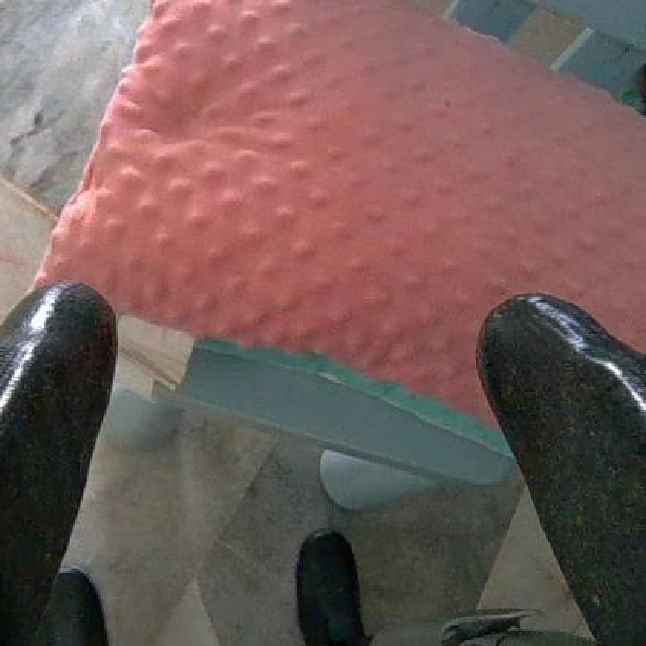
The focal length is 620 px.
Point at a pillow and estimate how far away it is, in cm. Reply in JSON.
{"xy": [331, 172], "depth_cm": 31.7}
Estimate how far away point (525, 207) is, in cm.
32.3
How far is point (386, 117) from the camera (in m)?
0.327
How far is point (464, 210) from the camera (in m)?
0.316
